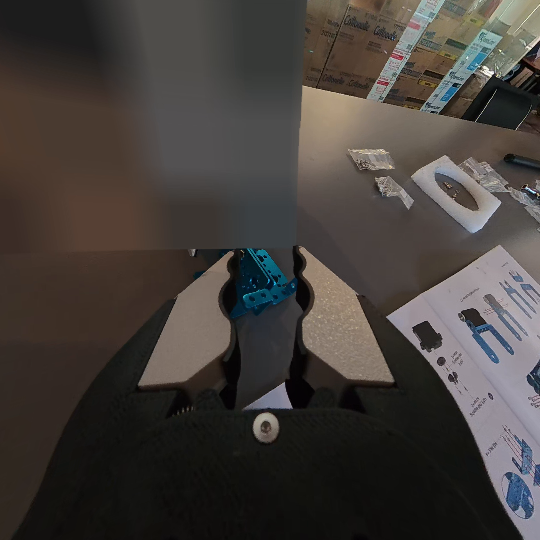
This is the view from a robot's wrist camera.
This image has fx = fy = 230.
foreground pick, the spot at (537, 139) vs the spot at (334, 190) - the spot at (334, 190)
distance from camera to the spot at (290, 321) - 17.7 centimeters
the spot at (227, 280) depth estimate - 10.3 centimeters
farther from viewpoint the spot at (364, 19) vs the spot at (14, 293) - the spot at (364, 19)
